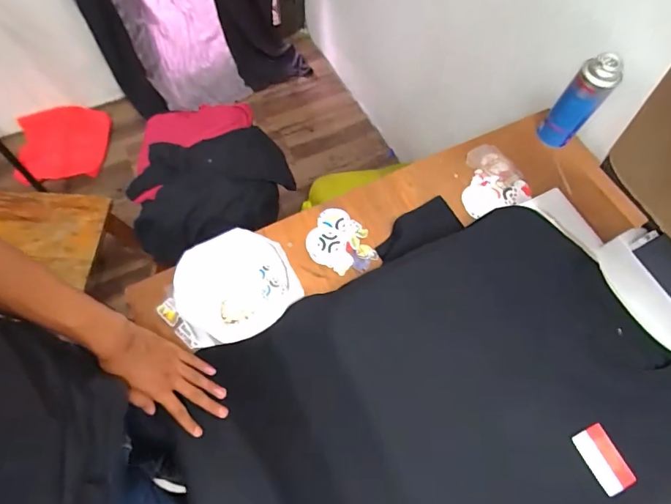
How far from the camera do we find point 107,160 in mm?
1839

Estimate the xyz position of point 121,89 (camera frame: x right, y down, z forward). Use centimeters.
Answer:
(-91.2, -68.9, 173.4)

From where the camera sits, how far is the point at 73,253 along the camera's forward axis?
1.005 m

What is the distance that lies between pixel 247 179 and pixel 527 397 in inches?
30.41

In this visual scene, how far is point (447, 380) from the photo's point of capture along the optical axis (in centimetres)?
53.5

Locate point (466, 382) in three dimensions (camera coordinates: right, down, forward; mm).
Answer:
(171, 170, 533)

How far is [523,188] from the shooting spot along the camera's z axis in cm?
77.7

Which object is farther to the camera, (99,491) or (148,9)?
(148,9)

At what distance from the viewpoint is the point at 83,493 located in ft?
1.354

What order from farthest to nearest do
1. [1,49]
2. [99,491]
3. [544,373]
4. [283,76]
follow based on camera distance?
[283,76], [1,49], [544,373], [99,491]

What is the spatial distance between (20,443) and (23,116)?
1904 mm

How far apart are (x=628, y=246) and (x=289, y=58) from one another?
5.969 ft

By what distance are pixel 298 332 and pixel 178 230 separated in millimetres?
604

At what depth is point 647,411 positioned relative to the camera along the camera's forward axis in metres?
0.521

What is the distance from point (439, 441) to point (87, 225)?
3.162ft

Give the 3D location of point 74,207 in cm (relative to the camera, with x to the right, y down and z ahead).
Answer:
(-66.3, -11.2, 103.4)

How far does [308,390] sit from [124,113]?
1.746 meters

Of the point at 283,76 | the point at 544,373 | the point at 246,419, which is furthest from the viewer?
the point at 283,76

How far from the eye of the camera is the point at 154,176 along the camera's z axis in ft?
3.248

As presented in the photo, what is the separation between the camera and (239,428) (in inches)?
23.12

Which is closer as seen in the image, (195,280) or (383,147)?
(195,280)

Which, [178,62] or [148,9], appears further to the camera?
[178,62]

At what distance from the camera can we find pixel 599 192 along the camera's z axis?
837 millimetres
